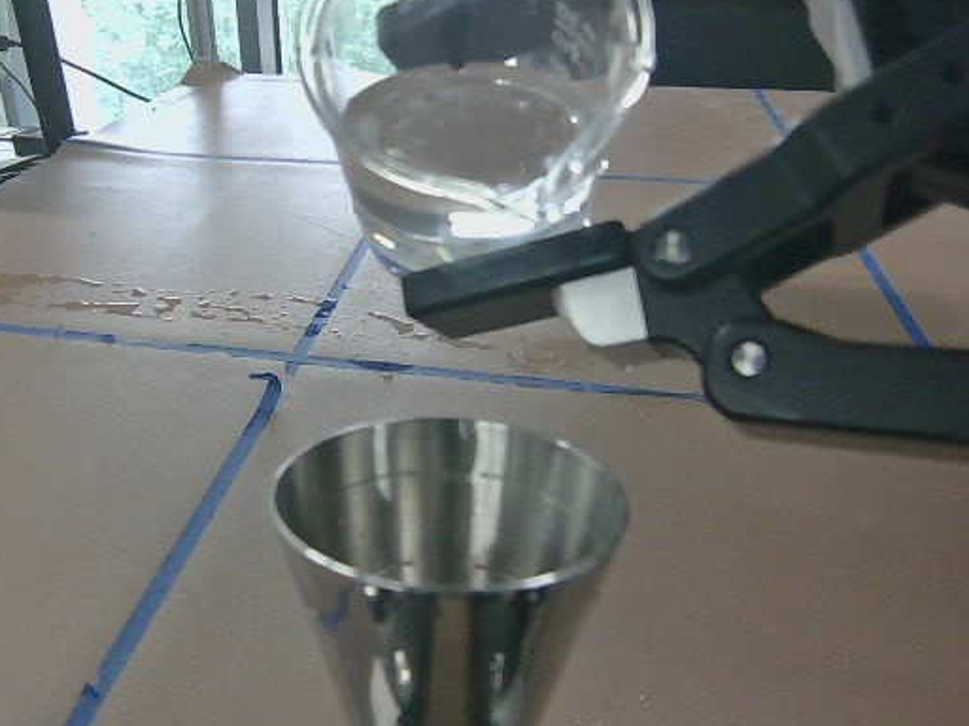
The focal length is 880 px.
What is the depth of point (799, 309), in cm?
62.0
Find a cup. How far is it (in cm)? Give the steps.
Pixel: (471, 114)
Edge pixels: (314, 110), (652, 25)
Apparent span = sqrt((652 - 314)^2 + (110 - 25)^2) = 349 px
Physical span: about 5.2 cm
Depth = focal length * physical span / apparent span = 880 * 5.2 / 349 = 13.1 cm
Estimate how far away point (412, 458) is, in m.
0.223
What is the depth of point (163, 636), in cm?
37.2
